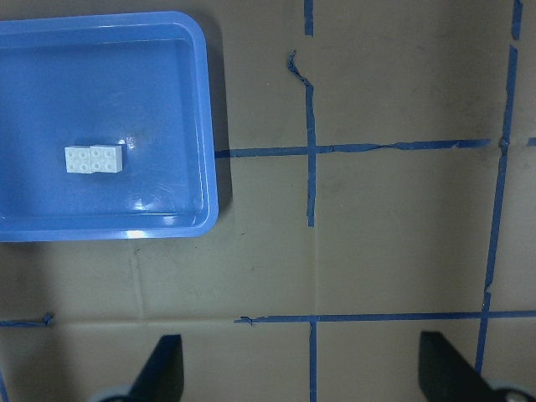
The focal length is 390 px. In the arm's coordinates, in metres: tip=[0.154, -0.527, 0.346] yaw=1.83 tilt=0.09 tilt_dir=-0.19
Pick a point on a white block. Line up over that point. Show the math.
White block: pixel (77, 155)
Where the gripper would land: (290, 192)
Gap right in the picture ≈ -0.264 m
Gap up in the picture ≈ 0.057 m
Picture right, in the arm's axes = (cos(yaw), sin(yaw)) = (cos(1.83), sin(1.83)) = (-0.256, 0.967)
Picture up, in the arm's axes = (-sin(yaw), cos(yaw)) = (-0.967, -0.256)
Move = gap right · picture right + gap up · picture up = -0.264 · (-0.256, 0.967) + 0.057 · (-0.967, -0.256) = (0.012, -0.270) m
Target = tip + move = (0.154, -0.527) + (0.012, -0.270) = (0.166, -0.797) m
Distance to move = √(0.012² + (-0.270)²) = 0.270 m
Lined up to begin with (within 0.02 m)? 0.270 ≥ 0.02, so no
